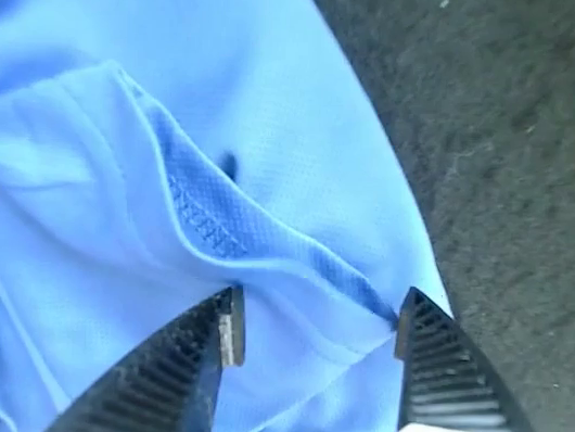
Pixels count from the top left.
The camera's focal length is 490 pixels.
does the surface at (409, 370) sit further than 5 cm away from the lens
yes
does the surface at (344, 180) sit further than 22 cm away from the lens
no
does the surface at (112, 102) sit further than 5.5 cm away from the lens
yes
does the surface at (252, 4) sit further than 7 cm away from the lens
yes
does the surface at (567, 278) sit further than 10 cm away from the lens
yes
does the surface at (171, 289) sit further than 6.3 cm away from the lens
yes
